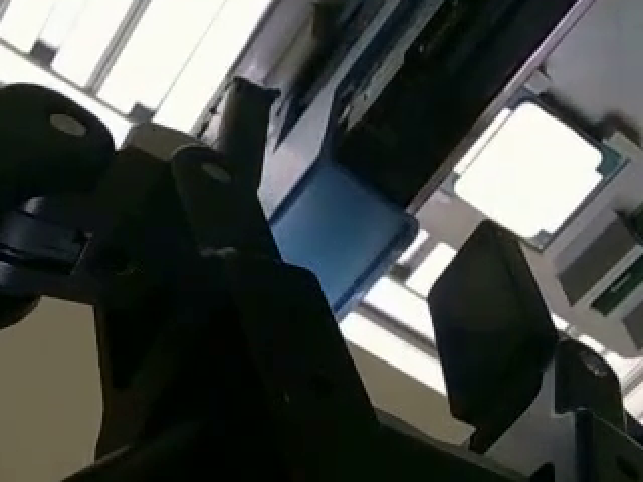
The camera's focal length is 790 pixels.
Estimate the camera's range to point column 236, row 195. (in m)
0.106
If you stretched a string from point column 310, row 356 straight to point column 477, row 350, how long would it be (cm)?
5.5
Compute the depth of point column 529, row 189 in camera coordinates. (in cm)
28.2
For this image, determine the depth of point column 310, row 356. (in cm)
8.0
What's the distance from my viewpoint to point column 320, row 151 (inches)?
5.3
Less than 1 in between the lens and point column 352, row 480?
No.
